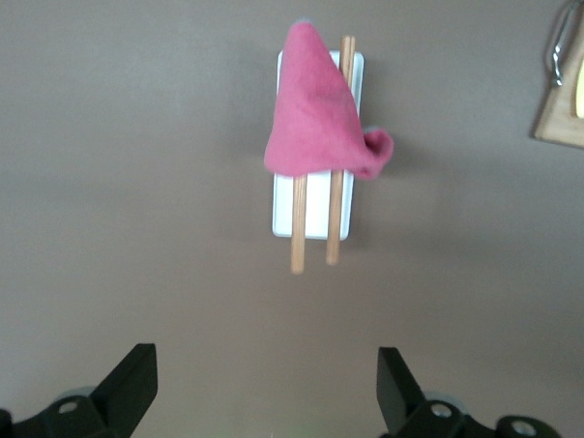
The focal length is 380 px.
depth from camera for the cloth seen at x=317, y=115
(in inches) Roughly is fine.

14 in

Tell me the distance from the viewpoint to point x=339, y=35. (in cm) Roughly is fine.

46 cm

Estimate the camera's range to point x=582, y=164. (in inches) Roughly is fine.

19 in

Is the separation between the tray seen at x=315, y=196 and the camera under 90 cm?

Yes

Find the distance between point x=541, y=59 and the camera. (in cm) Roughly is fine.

46 cm

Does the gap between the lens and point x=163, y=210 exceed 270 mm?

Yes

